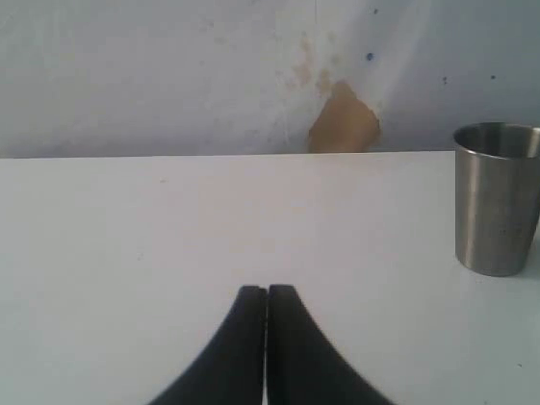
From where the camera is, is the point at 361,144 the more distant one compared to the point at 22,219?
Yes.
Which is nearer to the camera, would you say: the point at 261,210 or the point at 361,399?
The point at 361,399.
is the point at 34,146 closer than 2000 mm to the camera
Yes.
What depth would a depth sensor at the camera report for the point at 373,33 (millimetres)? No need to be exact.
662 mm.
